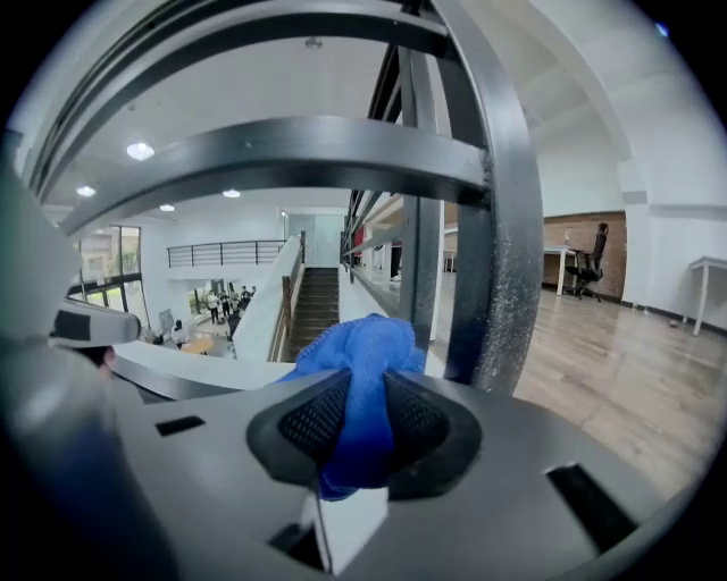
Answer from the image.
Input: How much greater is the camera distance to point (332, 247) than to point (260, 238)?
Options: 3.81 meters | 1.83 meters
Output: 1.83 meters
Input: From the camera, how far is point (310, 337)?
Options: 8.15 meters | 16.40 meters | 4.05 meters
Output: 4.05 meters
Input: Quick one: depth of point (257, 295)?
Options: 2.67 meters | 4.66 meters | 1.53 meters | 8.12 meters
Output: 2.67 meters
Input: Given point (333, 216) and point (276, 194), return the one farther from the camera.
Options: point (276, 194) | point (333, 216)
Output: point (333, 216)
